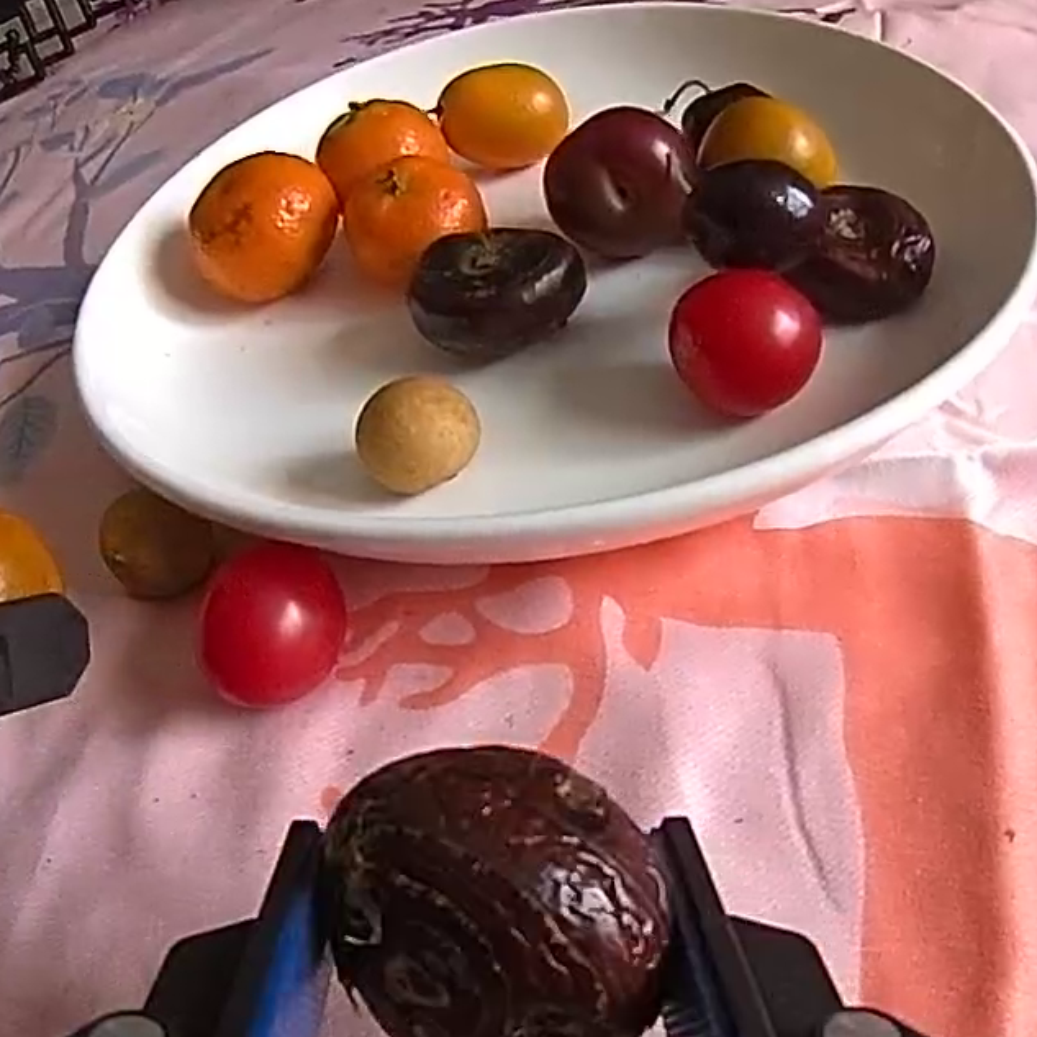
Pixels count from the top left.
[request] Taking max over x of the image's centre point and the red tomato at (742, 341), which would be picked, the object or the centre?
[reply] The object.
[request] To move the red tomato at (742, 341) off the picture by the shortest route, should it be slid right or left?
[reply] Right.
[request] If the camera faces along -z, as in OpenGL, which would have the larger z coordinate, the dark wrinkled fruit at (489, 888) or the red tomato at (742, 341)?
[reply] The dark wrinkled fruit.
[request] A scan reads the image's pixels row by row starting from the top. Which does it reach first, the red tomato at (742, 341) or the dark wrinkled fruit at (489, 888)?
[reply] The red tomato.
